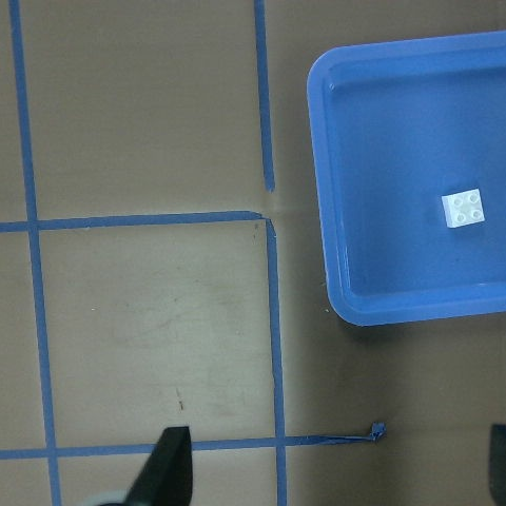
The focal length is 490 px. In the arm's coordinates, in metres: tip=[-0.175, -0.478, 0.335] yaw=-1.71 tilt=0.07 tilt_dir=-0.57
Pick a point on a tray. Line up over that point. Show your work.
Tray: pixel (492, 136)
Going straight down, the gripper lands at: (311, 292)
Error right in the image ≈ 0.188 m
Error up in the image ≈ 0.157 m
Image right, in the arm's axes = (cos(yaw), sin(yaw)) = (cos(-1.71), sin(-1.71)) = (-0.139, -0.990)
Image up, in the arm's axes = (-sin(yaw), cos(yaw)) = (0.990, -0.139)
Move = error right × image right + error up × image up = 0.188 × (-0.139, -0.990) + 0.157 × (0.990, -0.139) = (0.129, -0.208) m
Target = tip + move = (-0.175, -0.478) + (0.129, -0.208) = (-0.046, -0.686) m
Distance to move = √(0.129² + (-0.208)²) = 0.245 m
Lined up already (within 0.02 m)? 0.245 ≥ 0.02, so no
